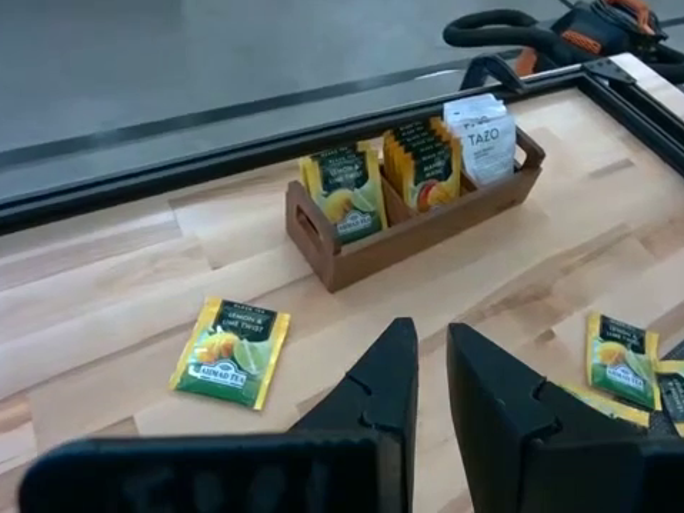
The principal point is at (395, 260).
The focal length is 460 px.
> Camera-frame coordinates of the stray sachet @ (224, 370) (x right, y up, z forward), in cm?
-12.1, -7.8, 32.7
